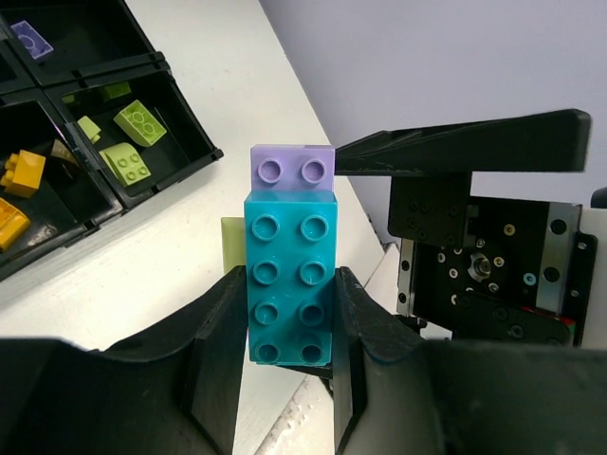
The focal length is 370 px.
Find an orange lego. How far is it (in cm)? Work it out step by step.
Position in the image: (22, 177)
Edges: (16, 195), (29, 151)
Size in the image = sqrt((29 - 16)^2 + (195 - 151)^2) = 46 px
Physical size: about 4.1 cm
Distance from the camera = focal length * physical size / size in the image = 370 * 4.1 / 46 = 33.0 cm
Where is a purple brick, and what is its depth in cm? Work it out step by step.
Position in the image: (281, 168)
Edges: (251, 168), (334, 168)
Size in the image = 334 - 251 = 83 px
Physical size: about 3.0 cm
Distance from the camera = focal length * physical size / size in the image = 370 * 3.0 / 83 = 13.4 cm
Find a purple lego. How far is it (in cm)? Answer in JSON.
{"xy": [30, 38], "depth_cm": 35.4}
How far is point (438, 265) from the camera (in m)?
0.21
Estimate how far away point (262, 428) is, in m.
0.48
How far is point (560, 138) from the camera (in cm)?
12.8
